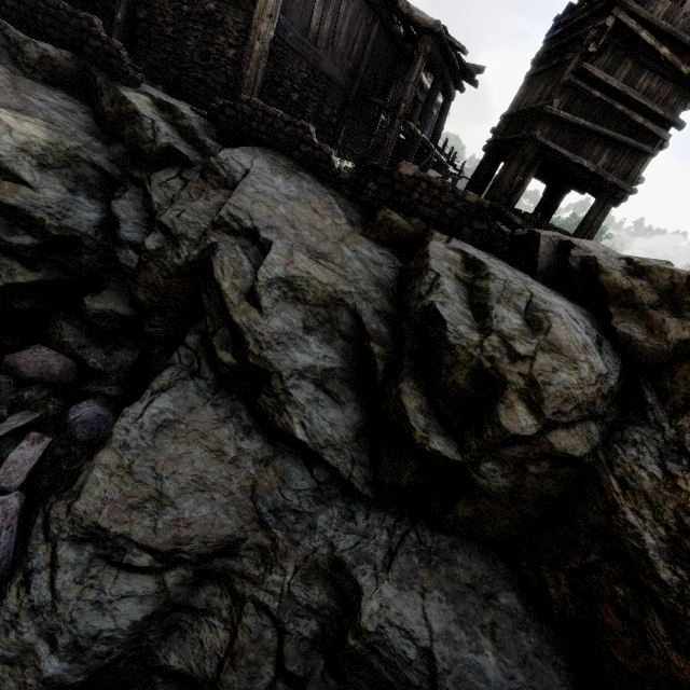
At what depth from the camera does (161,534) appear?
158 inches

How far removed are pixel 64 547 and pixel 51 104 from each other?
7.57 metres

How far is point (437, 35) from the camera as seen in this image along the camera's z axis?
37.5 ft

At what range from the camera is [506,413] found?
12.5ft

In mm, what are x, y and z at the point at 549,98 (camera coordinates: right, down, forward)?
(5843, -7046, 9867)

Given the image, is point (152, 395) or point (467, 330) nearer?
point (467, 330)

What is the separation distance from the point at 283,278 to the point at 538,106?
10.3 m

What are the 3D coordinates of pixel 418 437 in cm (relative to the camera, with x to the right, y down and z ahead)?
(89, 111, 414)

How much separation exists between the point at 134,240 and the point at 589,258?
7.56 m

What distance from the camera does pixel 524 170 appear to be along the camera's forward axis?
10.5 m

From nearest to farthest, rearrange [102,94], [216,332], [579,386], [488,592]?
[579,386] < [488,592] < [216,332] < [102,94]

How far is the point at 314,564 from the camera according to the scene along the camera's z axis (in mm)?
4301

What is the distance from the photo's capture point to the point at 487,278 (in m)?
4.70

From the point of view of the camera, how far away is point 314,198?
6.58m

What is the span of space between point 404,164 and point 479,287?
317cm

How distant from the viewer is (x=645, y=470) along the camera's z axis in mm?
3768

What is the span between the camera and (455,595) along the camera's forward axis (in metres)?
4.21

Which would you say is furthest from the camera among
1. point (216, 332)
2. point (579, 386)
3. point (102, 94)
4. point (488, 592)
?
point (102, 94)

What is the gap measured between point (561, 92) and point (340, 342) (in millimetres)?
10163

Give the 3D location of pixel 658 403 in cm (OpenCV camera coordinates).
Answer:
(389, 73, 429)

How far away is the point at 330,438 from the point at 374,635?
2229mm

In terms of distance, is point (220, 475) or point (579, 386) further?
point (220, 475)

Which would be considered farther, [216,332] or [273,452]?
[216,332]
